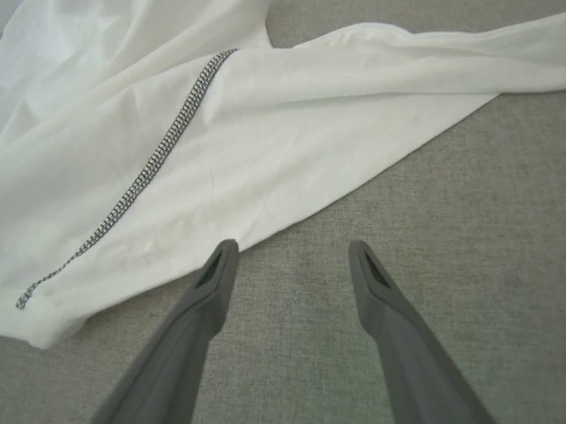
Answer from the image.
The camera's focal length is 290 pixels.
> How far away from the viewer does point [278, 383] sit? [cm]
12 cm
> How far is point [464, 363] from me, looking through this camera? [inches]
4 in
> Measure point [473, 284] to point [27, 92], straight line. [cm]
31 cm
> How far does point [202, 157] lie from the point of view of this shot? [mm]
166 mm
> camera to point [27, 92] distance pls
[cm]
22 cm
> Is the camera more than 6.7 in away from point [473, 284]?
No
